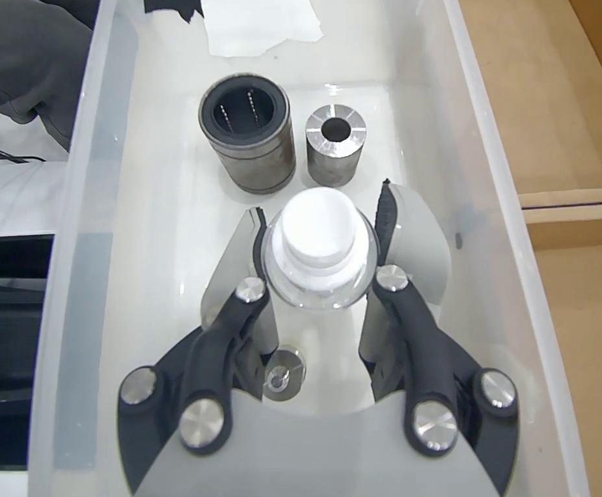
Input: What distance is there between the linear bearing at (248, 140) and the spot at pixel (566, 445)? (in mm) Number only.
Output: 193
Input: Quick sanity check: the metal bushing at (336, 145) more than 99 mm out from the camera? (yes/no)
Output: Yes.
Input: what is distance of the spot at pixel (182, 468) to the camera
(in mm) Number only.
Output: 59
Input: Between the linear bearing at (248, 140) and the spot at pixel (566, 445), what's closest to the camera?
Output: spot at pixel (566, 445)
